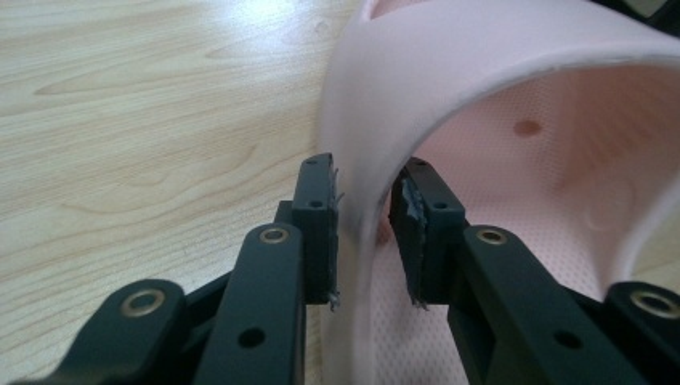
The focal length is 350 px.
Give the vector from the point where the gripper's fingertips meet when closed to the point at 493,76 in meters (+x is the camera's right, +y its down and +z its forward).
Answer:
(0.025, -0.028, -0.033)

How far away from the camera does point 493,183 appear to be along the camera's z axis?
0.148 metres

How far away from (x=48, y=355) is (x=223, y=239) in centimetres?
6.2

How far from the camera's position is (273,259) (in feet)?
0.225

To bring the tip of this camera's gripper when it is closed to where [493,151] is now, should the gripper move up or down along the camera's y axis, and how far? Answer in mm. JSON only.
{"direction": "up", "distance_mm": 21}

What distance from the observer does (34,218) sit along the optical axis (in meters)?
0.127

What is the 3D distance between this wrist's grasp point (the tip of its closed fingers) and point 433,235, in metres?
0.036

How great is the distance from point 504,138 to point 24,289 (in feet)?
0.639

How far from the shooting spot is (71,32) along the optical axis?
0.171 meters

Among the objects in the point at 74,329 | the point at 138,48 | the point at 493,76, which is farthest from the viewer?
the point at 138,48

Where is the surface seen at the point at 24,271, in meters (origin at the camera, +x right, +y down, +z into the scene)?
(-0.108, 0.027, 0.118)

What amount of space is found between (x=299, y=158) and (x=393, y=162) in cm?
7.0

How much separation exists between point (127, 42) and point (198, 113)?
5.9cm

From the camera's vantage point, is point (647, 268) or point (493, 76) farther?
point (647, 268)

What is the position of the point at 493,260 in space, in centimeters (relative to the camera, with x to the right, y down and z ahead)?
(3.0, 1.3, 6.7)

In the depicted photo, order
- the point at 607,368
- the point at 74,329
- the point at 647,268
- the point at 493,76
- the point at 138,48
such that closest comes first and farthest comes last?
the point at 607,368 → the point at 493,76 → the point at 74,329 → the point at 647,268 → the point at 138,48

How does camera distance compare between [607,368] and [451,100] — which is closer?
[607,368]

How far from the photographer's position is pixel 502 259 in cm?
6.7

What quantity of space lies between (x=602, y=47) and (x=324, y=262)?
0.259 feet

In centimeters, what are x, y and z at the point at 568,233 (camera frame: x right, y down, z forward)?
(8.8, 1.6, 13.4)

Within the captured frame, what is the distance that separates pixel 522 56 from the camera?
7.9cm

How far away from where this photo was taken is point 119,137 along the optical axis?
5.73 inches

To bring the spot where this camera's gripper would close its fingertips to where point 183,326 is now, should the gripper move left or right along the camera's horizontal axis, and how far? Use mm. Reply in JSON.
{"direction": "left", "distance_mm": 37}

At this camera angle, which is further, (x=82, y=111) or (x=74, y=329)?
(x=82, y=111)

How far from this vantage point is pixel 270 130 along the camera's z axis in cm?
15.4

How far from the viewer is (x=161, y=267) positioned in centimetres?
12.4

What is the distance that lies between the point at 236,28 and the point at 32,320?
15.2 cm
